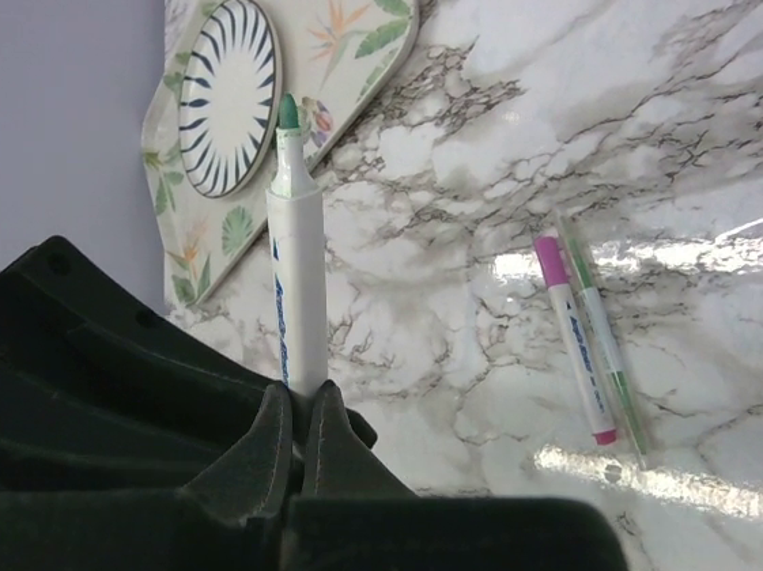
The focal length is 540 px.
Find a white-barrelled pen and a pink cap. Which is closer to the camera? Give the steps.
White-barrelled pen: at (295, 279), depth: about 12.3 cm
Pink cap: at (550, 258), depth: about 31.5 cm
Comparison: 12.3 < 31.5
Closer: white-barrelled pen
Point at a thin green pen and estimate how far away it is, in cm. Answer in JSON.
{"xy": [609, 347], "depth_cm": 29.0}
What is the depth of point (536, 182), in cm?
32.7
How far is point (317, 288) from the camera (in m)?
0.128
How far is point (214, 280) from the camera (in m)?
0.628
